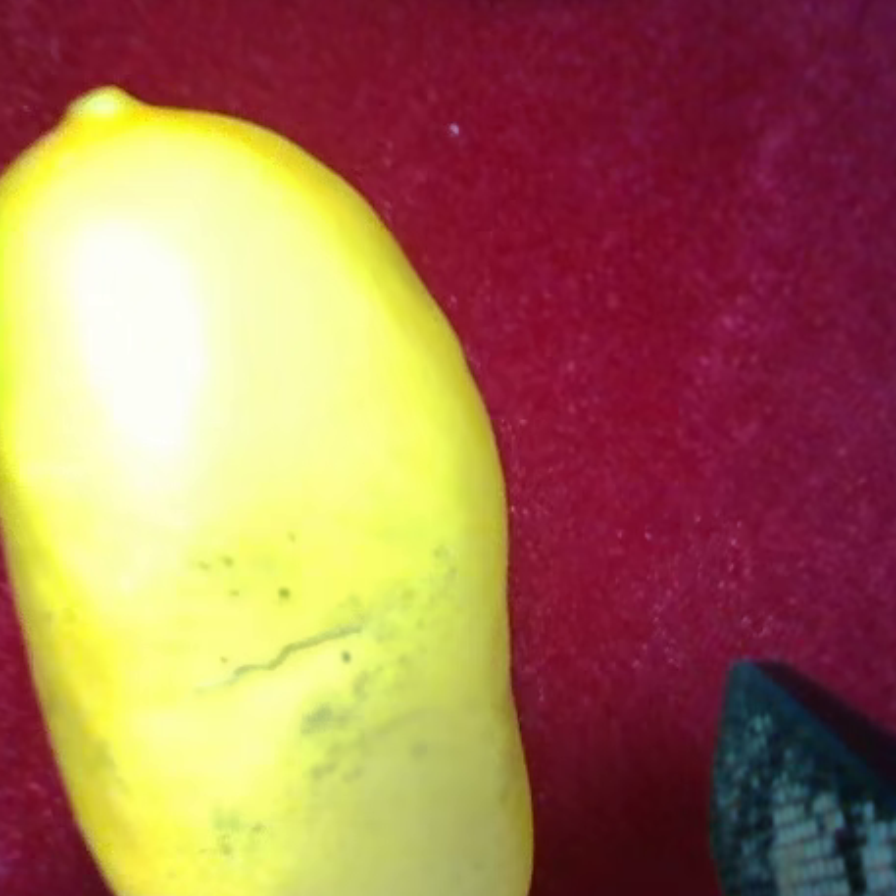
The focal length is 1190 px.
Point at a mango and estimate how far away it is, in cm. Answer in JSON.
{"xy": [232, 510], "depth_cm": 11.6}
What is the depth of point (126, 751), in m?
0.12
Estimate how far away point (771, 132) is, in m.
0.18
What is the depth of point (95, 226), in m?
0.12
